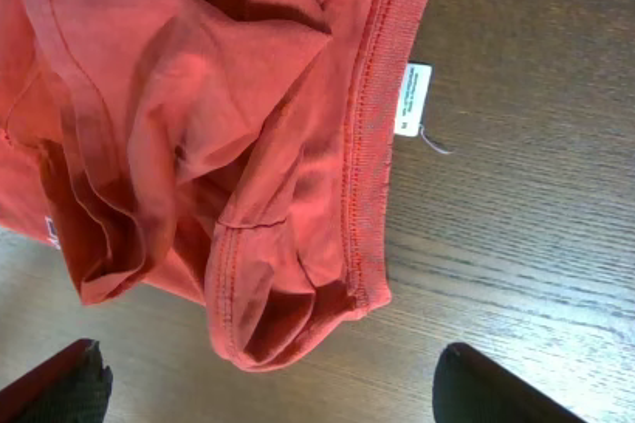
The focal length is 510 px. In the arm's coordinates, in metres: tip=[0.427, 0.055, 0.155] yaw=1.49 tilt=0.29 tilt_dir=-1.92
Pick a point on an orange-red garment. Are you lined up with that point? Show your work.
Orange-red garment: pixel (113, 68)
Going straight down, the gripper lands at: (364, 144)
Offset right in the picture ≈ -0.111 m
Offset up in the picture ≈ 0.035 m
Picture right, in the arm's axes = (cos(yaw), sin(yaw)) = (cos(1.49), sin(1.49)) = (0.081, 0.997)
Picture up, in the arm's axes = (-sin(yaw), cos(yaw)) = (-0.997, 0.081)
Move = offset right × picture right + offset up × picture up = -0.111 × (0.081, 0.997) + 0.035 × (-0.997, 0.081) = (-0.044, -0.108) m
New position = tip + move = (0.427, 0.055) + (-0.044, -0.108) = (0.383, -0.053) m
Length of the move = √((-0.044)² + (-0.108)²) = 0.117 m
Lined up (within 0.02 m)? 0.117 ≥ 0.02, so no
